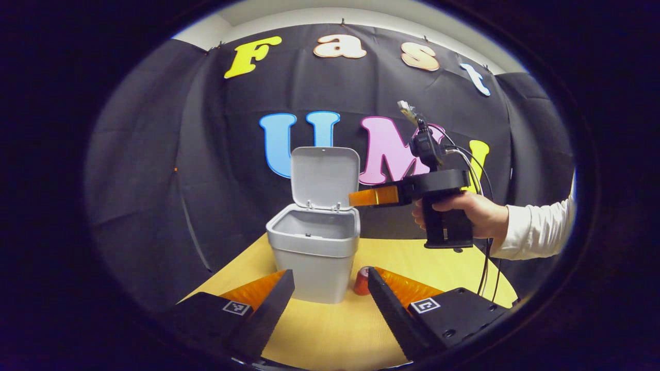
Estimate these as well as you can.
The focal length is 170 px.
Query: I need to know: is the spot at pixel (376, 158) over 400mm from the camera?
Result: yes
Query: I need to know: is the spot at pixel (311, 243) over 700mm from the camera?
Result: no
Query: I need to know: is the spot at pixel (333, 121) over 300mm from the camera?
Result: yes
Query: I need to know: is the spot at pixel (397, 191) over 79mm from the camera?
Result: yes
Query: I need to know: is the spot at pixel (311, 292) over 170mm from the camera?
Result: yes
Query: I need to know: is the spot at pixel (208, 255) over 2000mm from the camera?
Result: no
